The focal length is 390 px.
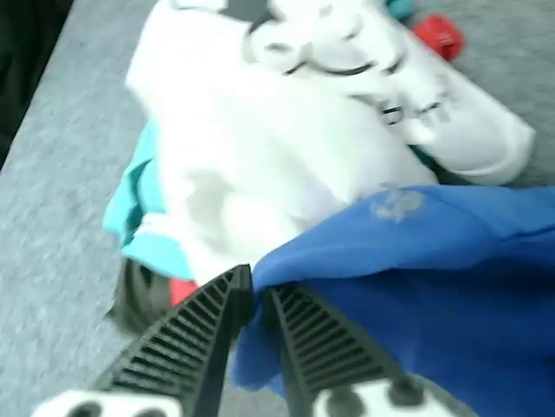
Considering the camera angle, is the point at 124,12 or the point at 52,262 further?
the point at 124,12

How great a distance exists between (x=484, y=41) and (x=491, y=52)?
0.033ft

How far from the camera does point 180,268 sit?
186 millimetres

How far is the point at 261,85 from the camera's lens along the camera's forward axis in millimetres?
162

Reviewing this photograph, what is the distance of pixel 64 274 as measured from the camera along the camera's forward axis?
1.081 feet

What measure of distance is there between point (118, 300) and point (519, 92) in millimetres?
308

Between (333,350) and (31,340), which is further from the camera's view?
(31,340)

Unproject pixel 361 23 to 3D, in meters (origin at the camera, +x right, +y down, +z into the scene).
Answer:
(0.037, -0.081, 0.171)

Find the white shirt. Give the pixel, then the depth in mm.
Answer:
(286, 121), 161 mm

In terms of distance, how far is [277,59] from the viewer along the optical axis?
162 millimetres

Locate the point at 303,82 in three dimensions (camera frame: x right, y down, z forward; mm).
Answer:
(11, -54, 165)

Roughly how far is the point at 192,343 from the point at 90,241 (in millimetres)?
274

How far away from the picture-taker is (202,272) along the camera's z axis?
0.530 feet

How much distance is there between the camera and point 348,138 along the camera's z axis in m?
0.16

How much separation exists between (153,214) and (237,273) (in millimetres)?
110

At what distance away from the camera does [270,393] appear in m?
0.26

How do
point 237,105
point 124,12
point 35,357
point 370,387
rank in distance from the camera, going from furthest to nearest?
point 124,12, point 35,357, point 237,105, point 370,387

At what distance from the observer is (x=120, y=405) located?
0.232 ft
